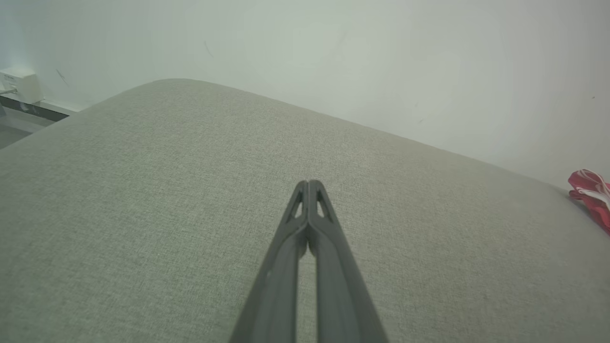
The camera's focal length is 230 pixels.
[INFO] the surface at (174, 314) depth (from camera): 5.8 inches
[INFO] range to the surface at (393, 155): 14.3 inches
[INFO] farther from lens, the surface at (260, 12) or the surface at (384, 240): the surface at (260, 12)
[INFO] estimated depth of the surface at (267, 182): 9.7 inches
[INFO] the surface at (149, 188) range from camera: 8.3 inches
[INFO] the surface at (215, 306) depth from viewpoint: 6.1 inches
